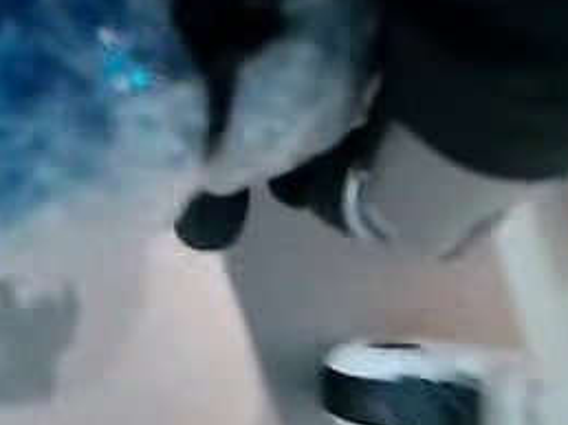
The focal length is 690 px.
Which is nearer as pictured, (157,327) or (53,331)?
(53,331)

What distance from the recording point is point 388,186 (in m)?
0.11

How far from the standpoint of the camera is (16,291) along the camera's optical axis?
436 mm

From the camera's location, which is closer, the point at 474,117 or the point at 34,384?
the point at 474,117

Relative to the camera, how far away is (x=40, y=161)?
0.07 metres

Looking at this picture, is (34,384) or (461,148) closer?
(461,148)

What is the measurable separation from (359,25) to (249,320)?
1.557 ft

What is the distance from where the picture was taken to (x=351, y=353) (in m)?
0.54

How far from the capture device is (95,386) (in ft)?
1.52

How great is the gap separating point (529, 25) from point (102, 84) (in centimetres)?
4.4

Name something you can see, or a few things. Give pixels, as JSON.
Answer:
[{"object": "handle", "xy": [1, 71]}]

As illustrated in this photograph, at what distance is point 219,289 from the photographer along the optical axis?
538 millimetres

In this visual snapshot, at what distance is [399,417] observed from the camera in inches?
19.30

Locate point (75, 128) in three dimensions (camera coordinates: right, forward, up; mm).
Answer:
(-23, 74, 9)

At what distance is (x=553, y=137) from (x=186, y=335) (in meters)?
0.45

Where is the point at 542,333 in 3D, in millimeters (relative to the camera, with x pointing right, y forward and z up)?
(160, 462, -76)

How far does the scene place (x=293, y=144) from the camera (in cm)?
9.9
